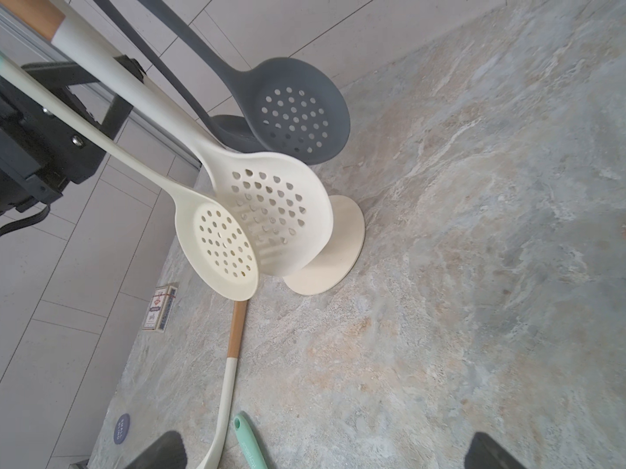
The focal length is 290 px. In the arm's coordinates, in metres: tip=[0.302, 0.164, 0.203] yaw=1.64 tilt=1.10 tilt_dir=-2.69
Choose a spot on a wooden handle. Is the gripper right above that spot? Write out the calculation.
Wooden handle: at (41, 22)
Spot straight below the gripper: (468, 451)
Error right in the picture ≈ -0.105 m
Error up in the picture ≈ 0.185 m
Picture right, in the arm's axes = (cos(yaw), sin(yaw)) = (cos(1.64), sin(1.64)) = (-0.069, 0.998)
Picture up, in the arm's axes = (-sin(yaw), cos(yaw)) = (-0.998, -0.069)
Move = error right × picture right + error up × picture up = -0.105 × (-0.069, 0.998) + 0.185 × (-0.998, -0.069) = (-0.177, -0.118) m
New position = tip + move = (0.302, 0.164) + (-0.177, -0.118) = (0.125, 0.046) m
Length of the move = √((-0.177)² + (-0.118)²) = 0.213 m
Lined up (within 0.02 m)? 0.213 ≥ 0.02, so no
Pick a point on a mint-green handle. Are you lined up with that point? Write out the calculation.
Mint-green handle: at (244, 434)
Spot straight below the gripper: (468, 451)
Error right in the picture ≈ -0.252 m
Error up in the picture ≈ 0.015 m
Picture right, in the arm's axes = (cos(yaw), sin(yaw)) = (cos(1.64), sin(1.64)) = (-0.069, 0.998)
Picture up, in the arm's axes = (-sin(yaw), cos(yaw)) = (-0.998, -0.069)
Move = error right × picture right + error up × picture up = -0.252 × (-0.069, 0.998) + 0.015 × (-0.998, -0.069) = (0.002, -0.253) m
New position = tip + move = (0.302, 0.164) + (0.002, -0.253) = (0.304, -0.089) m
Length of the move = √(0.002² + (-0.253)²) = 0.253 m
Lined up (within 0.02 m)? 0.253 ≥ 0.02, so no
